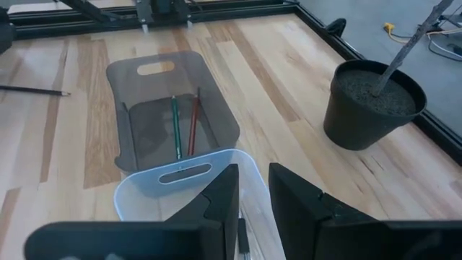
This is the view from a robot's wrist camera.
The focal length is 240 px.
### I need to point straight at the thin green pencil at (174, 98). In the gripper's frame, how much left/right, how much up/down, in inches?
It's 4.4 in to the left and 1.4 in down.

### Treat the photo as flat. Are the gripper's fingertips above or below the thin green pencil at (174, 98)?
In the photo, the gripper's fingertips are below the thin green pencil at (174, 98).

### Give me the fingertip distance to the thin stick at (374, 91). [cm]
The thin stick at (374, 91) is 29.5 cm away.

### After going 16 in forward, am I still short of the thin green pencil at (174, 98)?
No

